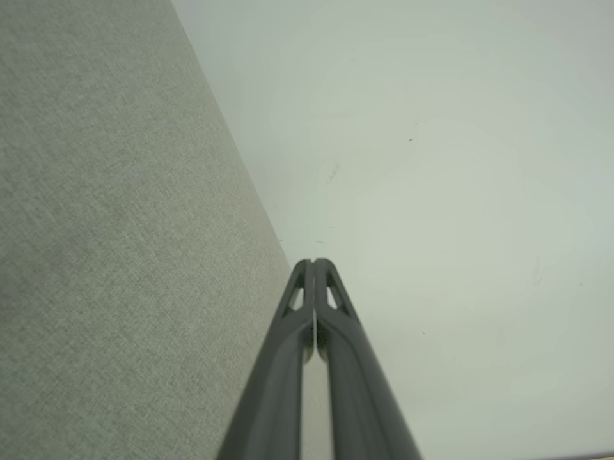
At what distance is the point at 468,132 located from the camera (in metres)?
0.583

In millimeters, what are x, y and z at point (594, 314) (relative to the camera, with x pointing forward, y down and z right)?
(780, 217, 732)

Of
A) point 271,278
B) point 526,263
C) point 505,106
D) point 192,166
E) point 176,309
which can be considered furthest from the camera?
point 526,263

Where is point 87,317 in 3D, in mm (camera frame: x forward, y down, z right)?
(141, 40, -101)

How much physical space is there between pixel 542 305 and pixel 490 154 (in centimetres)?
44.8

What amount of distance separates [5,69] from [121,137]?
6.4 centimetres

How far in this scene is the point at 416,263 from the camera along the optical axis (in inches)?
29.55

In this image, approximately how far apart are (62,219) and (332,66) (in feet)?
1.696

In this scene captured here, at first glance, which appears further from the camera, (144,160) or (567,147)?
(567,147)

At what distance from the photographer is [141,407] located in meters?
0.155

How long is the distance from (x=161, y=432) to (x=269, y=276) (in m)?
0.191

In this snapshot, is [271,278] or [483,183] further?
[483,183]

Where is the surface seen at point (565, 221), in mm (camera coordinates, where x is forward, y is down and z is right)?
(659, -18, 553)

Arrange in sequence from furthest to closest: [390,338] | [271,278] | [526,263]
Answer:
[390,338], [526,263], [271,278]

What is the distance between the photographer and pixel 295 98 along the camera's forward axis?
57.5 centimetres

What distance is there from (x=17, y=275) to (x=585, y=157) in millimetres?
817

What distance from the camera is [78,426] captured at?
12.6 cm

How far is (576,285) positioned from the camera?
0.741 m

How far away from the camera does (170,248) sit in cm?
20.1

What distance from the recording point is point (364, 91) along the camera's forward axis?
55.9 cm

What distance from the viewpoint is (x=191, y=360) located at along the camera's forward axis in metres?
0.194

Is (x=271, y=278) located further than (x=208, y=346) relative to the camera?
Yes

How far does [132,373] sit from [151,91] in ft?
0.632
